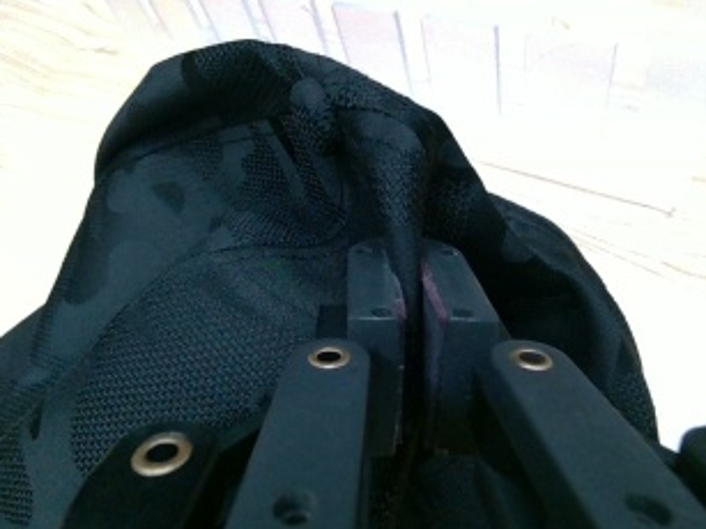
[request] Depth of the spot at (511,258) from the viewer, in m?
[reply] 0.109
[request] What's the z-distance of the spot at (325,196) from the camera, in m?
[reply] 0.115
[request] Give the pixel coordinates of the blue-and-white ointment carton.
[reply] Not in view.
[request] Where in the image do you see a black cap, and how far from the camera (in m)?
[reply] (219,307), 0.095 m
